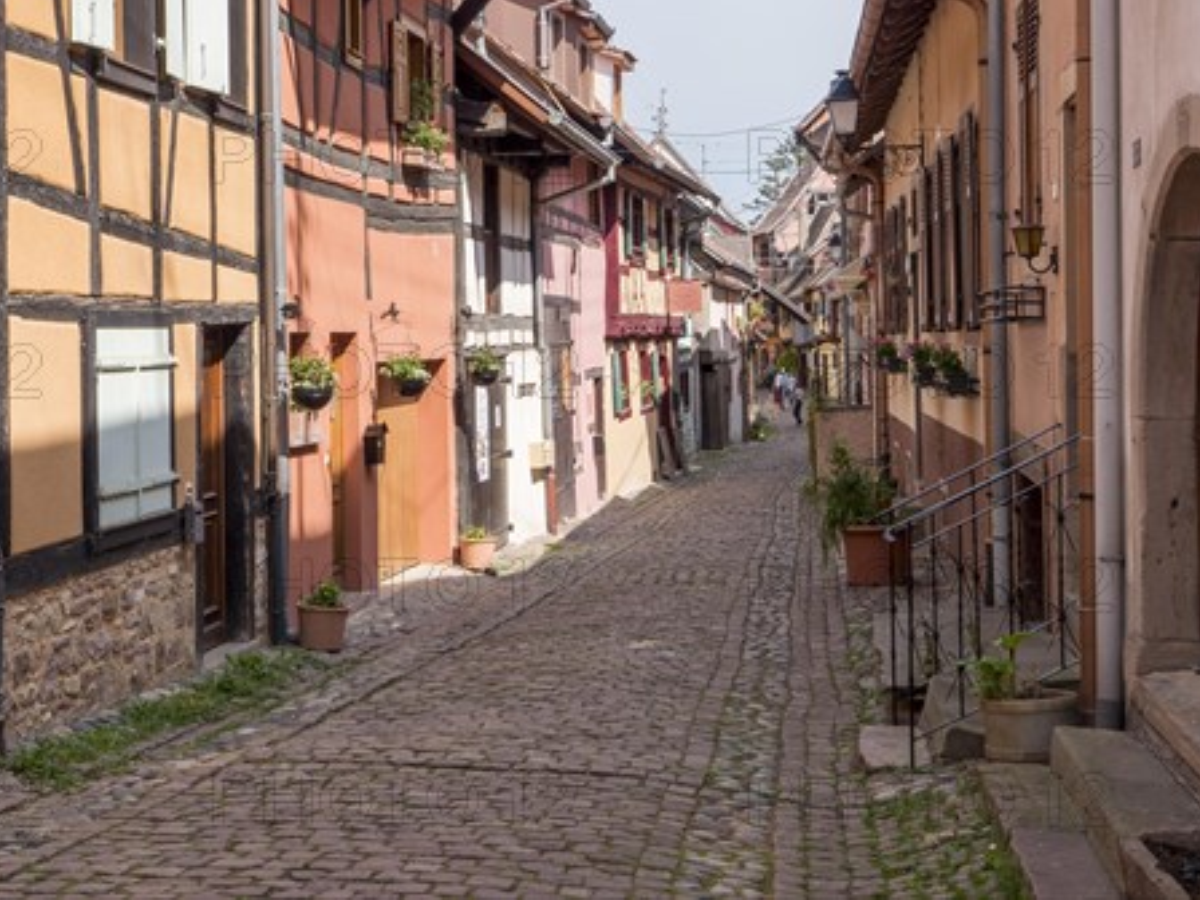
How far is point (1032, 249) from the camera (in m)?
10.71
